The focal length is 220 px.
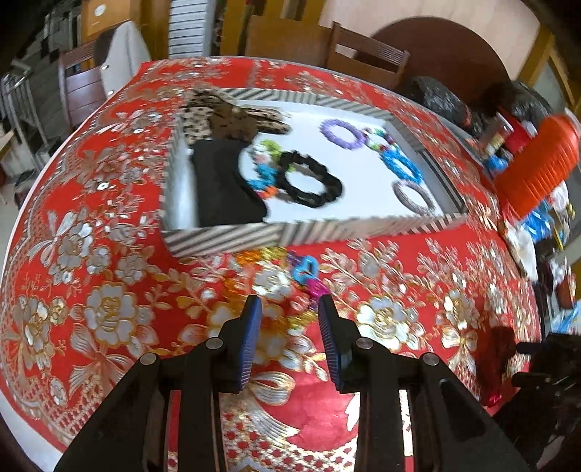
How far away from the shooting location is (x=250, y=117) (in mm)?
230

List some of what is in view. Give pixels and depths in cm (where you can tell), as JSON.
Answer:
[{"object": "leopard bow", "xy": [232, 116]}, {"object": "black cloth", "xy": [222, 185], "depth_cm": 15.0}, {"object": "loose colourful bracelet", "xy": [307, 272]}, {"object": "striped tray", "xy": [225, 240], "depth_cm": 14.5}, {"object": "black scrunchie", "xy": [311, 180], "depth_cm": 22.1}, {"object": "orange container", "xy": [537, 163]}]

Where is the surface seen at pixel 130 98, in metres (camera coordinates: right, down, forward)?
(-0.296, -0.269, 0.265)

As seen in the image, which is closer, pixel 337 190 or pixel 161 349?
pixel 161 349

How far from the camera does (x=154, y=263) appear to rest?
14.7 cm

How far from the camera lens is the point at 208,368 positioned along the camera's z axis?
2.48 inches

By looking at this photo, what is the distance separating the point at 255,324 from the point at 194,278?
0.242ft

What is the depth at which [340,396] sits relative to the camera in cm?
12.7

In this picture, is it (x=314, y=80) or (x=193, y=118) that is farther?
(x=314, y=80)

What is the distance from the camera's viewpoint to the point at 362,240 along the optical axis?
0.20 meters

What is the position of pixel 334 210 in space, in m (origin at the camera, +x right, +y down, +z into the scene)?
(0.041, -0.031, 0.206)

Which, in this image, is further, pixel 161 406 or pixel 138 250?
pixel 138 250

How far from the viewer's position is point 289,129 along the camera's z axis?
0.25 meters

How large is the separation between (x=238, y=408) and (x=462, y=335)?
0.730 ft

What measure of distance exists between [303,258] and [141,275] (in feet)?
0.42

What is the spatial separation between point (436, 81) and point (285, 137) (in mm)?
954

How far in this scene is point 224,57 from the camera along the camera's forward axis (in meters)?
0.39

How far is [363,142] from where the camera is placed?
0.933 feet
